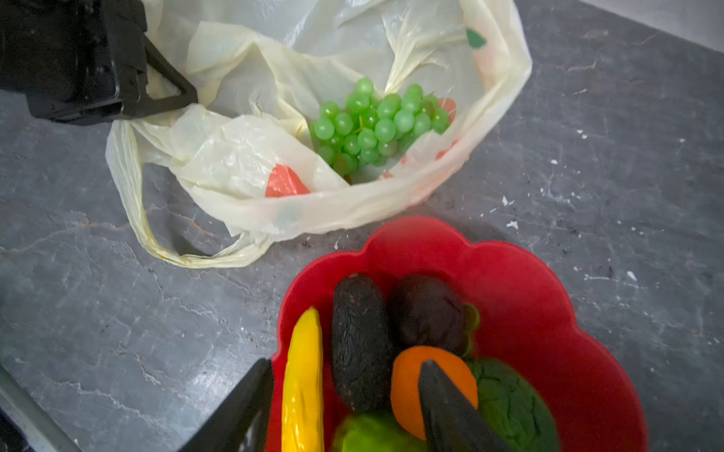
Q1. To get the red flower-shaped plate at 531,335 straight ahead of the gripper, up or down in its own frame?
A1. Go down.

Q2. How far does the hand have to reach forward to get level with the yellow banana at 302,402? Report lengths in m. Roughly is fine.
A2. Approx. 0.03 m.

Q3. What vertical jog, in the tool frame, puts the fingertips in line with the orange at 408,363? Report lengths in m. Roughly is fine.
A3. Go 0.05 m down.

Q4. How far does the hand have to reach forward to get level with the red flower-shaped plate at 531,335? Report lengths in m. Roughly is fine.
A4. Approx. 0.08 m.

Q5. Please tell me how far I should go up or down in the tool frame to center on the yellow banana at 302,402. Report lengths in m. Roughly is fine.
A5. It's 0.07 m down in the gripper's frame.

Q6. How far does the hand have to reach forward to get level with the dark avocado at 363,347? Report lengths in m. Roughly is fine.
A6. Approx. 0.06 m.

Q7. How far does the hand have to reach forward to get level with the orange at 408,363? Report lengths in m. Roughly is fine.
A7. Approx. 0.04 m.

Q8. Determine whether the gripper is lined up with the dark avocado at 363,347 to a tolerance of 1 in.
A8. No.

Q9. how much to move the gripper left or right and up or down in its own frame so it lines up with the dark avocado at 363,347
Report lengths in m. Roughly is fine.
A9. Move 0.01 m right and 0.06 m down.

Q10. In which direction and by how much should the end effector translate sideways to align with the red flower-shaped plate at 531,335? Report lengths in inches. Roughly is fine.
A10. Approximately 6 in right.

